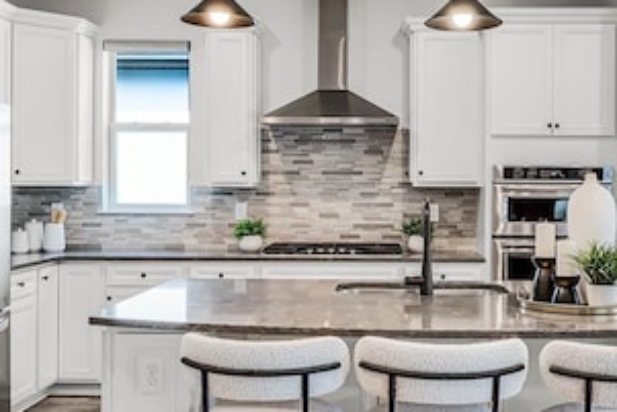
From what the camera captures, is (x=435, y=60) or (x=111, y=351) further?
(x=435, y=60)

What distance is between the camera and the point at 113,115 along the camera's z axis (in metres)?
5.75

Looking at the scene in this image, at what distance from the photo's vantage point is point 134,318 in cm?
262

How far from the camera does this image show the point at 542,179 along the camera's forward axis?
15.9ft

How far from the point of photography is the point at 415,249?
17.4 ft

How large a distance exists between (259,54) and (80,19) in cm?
119

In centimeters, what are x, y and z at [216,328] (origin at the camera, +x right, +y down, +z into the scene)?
(-28, 38, 254)

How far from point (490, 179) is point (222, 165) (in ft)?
5.86

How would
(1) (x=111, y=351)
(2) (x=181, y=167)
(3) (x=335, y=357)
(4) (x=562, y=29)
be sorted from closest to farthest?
(3) (x=335, y=357) < (1) (x=111, y=351) < (4) (x=562, y=29) < (2) (x=181, y=167)

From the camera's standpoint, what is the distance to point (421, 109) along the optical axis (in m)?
5.16

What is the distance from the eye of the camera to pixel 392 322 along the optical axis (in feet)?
8.38

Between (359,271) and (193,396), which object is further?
(359,271)

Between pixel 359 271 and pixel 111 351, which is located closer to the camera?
pixel 111 351

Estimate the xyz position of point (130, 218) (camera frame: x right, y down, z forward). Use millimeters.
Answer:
(-1249, 84, 5773)

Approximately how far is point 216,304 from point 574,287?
1276 mm

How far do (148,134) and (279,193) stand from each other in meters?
1.03

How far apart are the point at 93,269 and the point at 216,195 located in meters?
1.03

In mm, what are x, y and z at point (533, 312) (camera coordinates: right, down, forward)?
(780, 368, 2705)

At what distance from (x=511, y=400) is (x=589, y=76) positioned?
282 centimetres

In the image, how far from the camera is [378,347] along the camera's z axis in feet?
7.50

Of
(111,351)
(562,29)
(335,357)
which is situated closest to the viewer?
(335,357)

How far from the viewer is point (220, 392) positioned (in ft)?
7.80

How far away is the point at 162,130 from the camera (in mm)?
5726
